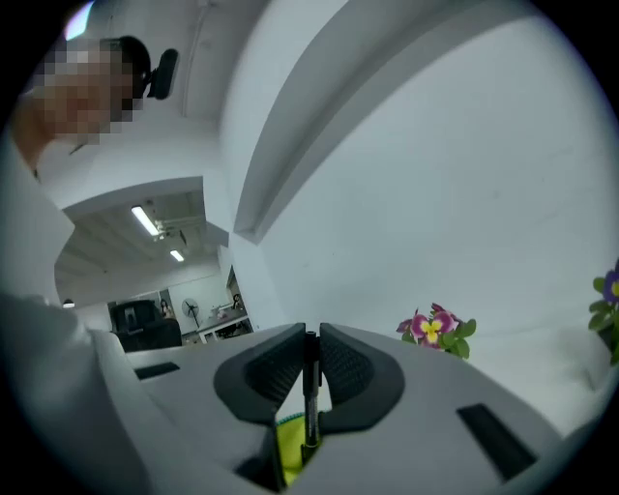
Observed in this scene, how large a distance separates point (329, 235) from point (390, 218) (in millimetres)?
212

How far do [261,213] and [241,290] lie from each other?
699 mm

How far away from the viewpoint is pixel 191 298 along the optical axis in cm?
391.6

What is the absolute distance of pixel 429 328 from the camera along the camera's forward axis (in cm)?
15.0

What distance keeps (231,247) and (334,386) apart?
115.7cm

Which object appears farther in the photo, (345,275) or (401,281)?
(345,275)

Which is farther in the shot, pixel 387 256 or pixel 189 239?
pixel 189 239

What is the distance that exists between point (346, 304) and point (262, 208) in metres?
0.739

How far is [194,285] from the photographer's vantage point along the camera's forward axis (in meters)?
4.071

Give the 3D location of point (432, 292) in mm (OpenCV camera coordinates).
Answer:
(266, 91, 260)

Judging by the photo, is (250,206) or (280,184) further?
(250,206)

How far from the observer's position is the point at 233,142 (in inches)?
27.03

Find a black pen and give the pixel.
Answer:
[310, 387]

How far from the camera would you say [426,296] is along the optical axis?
274 mm

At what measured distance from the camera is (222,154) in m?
1.040

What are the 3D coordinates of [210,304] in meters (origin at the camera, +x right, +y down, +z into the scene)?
(-3.402, 1.784, 4.175)

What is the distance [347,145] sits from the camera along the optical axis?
0.345 m

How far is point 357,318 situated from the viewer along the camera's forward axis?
455 mm
